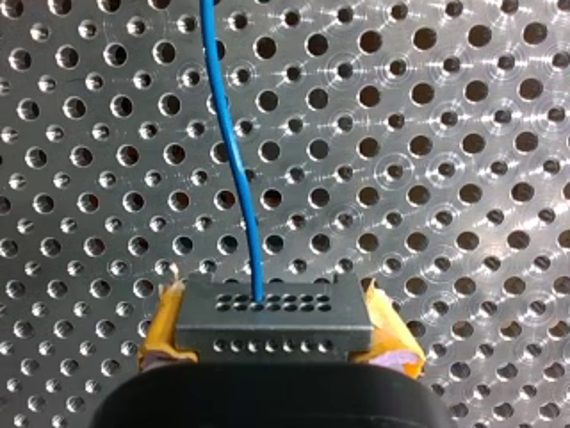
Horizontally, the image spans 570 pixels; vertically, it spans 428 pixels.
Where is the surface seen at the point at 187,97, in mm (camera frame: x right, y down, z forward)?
(-39, -47, 217)

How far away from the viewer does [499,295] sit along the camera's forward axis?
0.23 metres

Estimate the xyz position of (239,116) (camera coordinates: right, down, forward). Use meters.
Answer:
(-0.018, -0.039, 0.218)

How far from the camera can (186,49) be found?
0.698ft

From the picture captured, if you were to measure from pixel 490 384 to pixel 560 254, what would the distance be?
65mm

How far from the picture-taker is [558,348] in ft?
0.77

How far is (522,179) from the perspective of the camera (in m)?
0.22

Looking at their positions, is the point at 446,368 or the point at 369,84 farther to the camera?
the point at 446,368

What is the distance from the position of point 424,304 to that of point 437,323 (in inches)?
0.43

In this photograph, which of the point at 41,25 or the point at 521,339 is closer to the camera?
the point at 41,25

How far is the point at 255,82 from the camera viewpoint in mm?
214

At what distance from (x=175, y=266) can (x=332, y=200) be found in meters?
0.07

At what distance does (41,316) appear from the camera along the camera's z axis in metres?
0.25

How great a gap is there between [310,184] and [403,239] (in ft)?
0.15

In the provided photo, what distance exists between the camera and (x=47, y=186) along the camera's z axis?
0.23m

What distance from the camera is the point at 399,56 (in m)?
0.21

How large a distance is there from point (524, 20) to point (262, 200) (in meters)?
0.12

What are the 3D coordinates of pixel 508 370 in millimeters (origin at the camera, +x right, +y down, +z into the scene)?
(101, 70, 245)

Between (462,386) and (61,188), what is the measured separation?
19.8 centimetres

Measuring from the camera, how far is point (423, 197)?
224 mm
